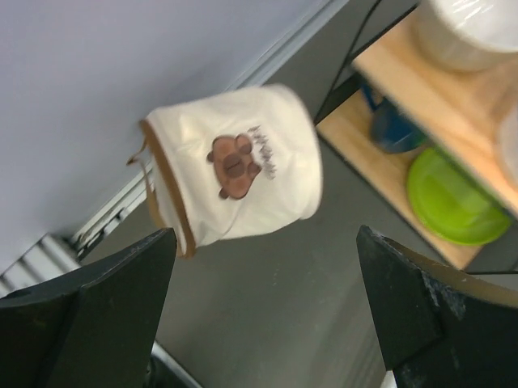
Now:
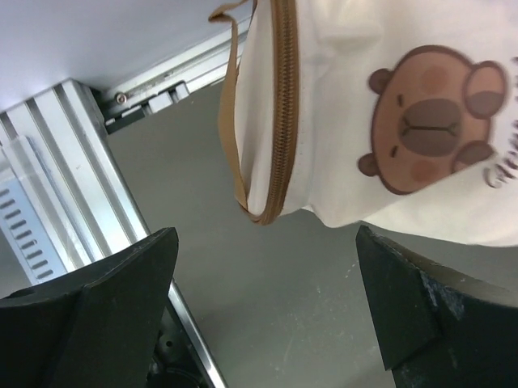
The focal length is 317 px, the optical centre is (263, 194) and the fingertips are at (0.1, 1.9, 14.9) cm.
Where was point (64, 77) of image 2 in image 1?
[42, 234]
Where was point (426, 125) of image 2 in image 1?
[231, 165]
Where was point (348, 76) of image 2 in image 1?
[197, 162]
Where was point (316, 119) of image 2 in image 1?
[191, 189]
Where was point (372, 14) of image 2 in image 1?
[195, 133]
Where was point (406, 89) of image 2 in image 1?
[219, 156]
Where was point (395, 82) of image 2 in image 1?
[215, 155]
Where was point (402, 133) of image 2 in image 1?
[226, 173]
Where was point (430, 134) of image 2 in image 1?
[235, 168]
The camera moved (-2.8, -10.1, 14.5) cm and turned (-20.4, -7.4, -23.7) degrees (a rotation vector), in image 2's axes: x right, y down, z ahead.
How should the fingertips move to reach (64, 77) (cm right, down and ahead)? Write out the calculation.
In image 1: (42, 234)
Lens distortion: small
With the camera's turn undone = (42, 234) rotated by (20.4, 7.4, 23.7) degrees = (111, 40)
Shift in x = 111 - 64 = 47 px
Pixels from centre = 111 - 263 = -152 px
Depth = (focal length * move right - pixels from centre * move ahead) / shift = (317 * (-2.8) - (-152) * 14.5) / 47 = (-887.6 - (-2204)) / 47 = 1316.4 / 47 = 28.0 cm
Right of the camera ~ -17.8 cm
Down from the camera ~ -10.5 cm
From the fingertips = (right, down, depth) - fingertips = (-17.8, -10.5, 28.0) - (0.1, 1.9, 14.9) = (-17.9, -12.4, 13.1) cm
Is that point where the fingertips would close? no
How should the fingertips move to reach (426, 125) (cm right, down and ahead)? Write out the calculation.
In image 1: (231, 165)
Lens distortion: small
With the camera's turn undone = (231, 165) rotated by (20.4, 7.4, 23.7) degrees = (311, 42)
Shift in x = 311 - 426 = -115 px
Pixels from centre = 311 - 263 = 48 px
Depth = (focal length * move right - pixels from centre * move ahead) / shift = (317 * (-2.8) - 48 * 14.5) / (-115) = (-887.6 - 696) / (-115) = -1583.6 / (-115) = 13.8 cm
Right of the camera = (x - centre x) * depth / focal length = (426 - 263) * 13.8 / 317 = 7.1 cm
Down from the camera = (y - centre y) * depth / focal length = (125 - 194) * 13.8 / 317 = -3.0 cm
From the fingertips = (right, down, depth) - fingertips = (7.1, -3.0, 13.8) - (0.1, 1.9, 14.9) = (7.0, -4.9, -1.1) cm
Is that point where the fingertips would close? no
